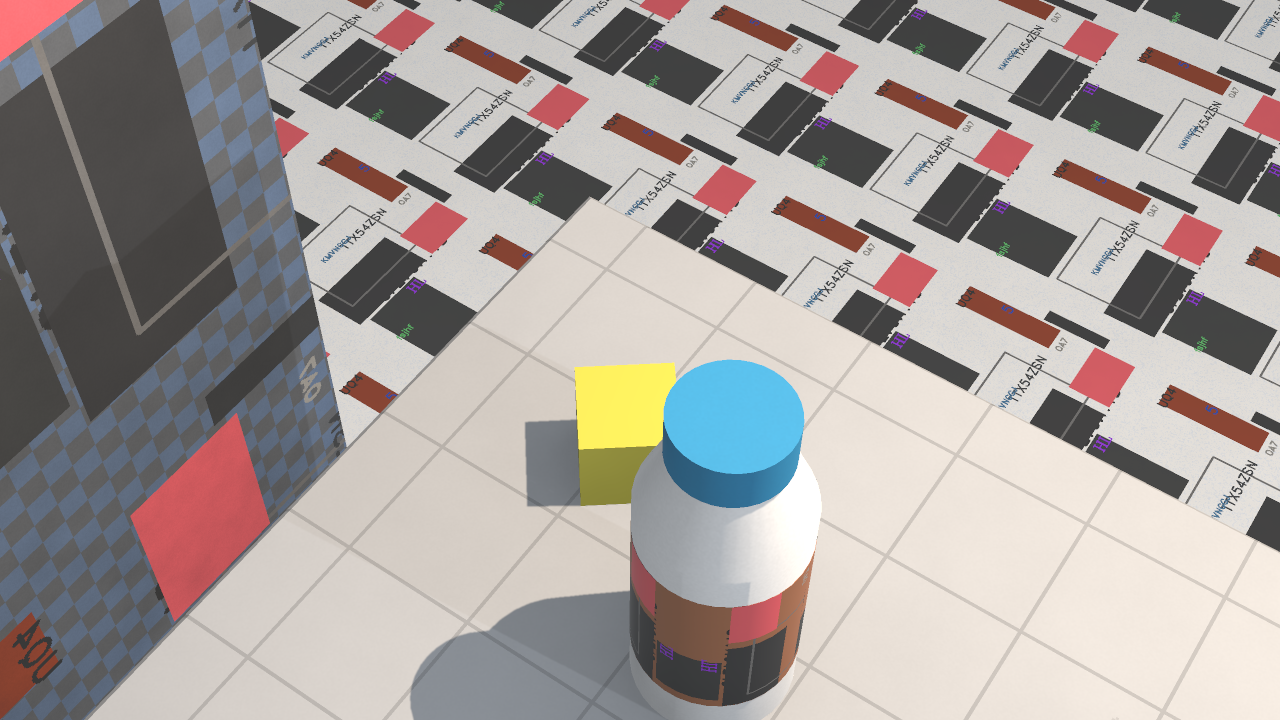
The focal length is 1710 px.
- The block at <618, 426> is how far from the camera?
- ~18.1 in.
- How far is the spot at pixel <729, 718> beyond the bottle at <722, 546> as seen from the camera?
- ~2.3 in.
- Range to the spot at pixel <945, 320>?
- ~67.3 in.
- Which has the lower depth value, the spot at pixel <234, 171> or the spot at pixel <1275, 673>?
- The spot at pixel <1275, 673>.
